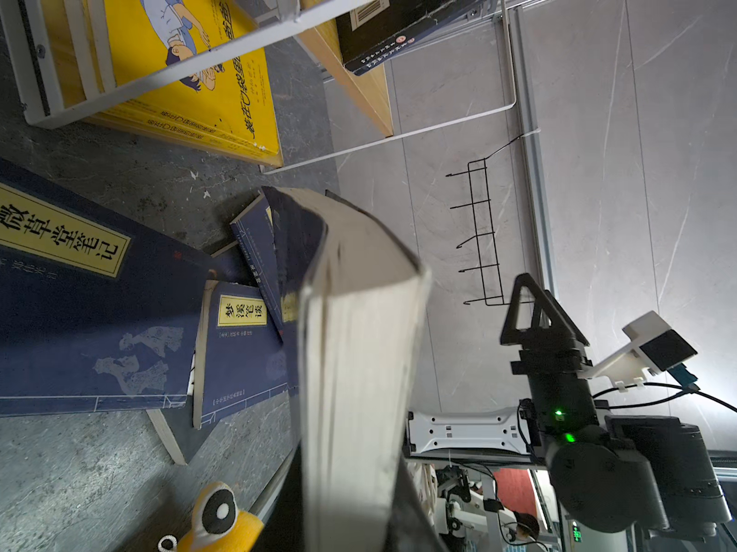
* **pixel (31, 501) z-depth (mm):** 185
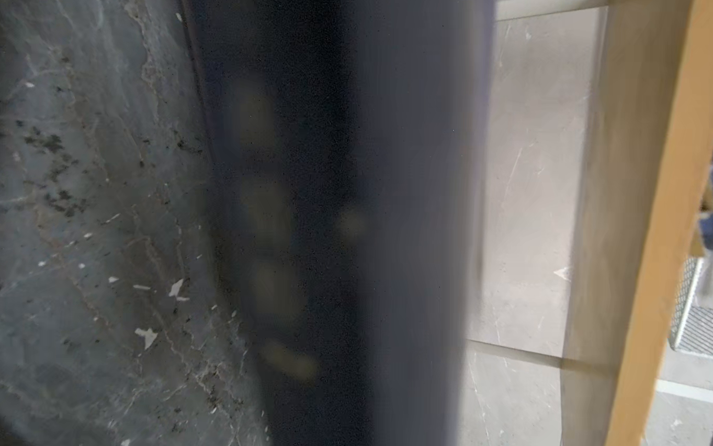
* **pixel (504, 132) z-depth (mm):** 420
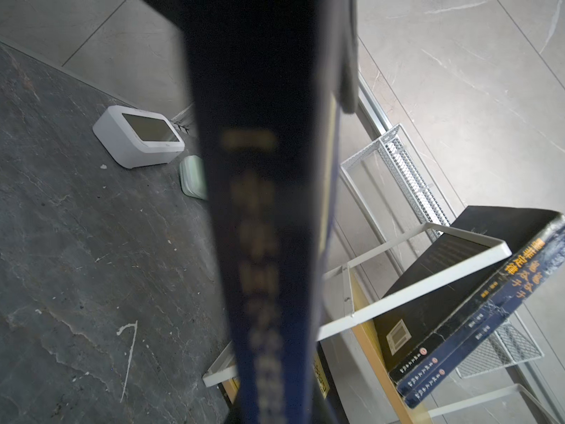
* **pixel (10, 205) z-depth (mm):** 213
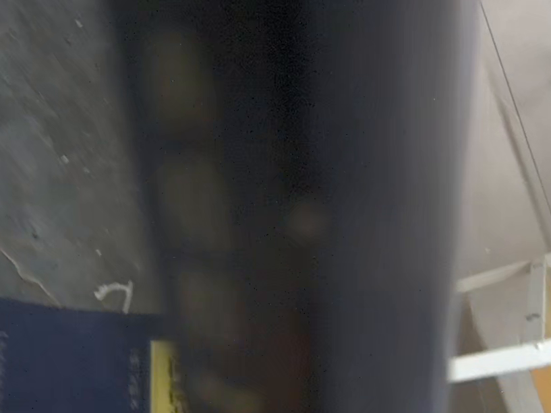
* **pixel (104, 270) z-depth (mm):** 283
